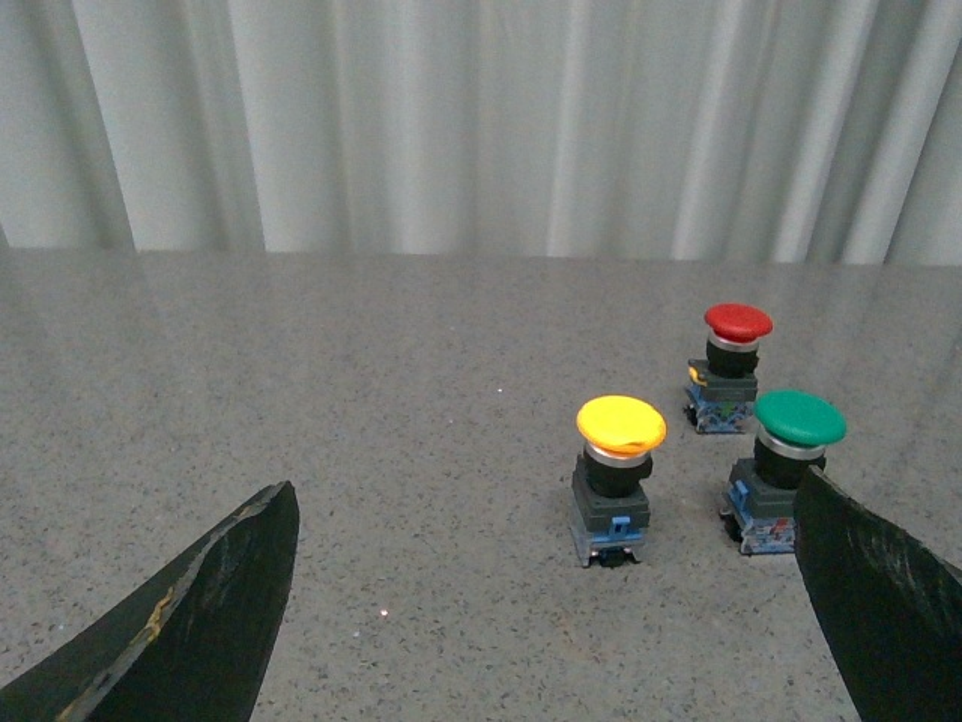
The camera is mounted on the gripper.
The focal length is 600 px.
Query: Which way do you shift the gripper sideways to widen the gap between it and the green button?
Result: left
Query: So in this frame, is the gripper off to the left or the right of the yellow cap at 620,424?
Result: left
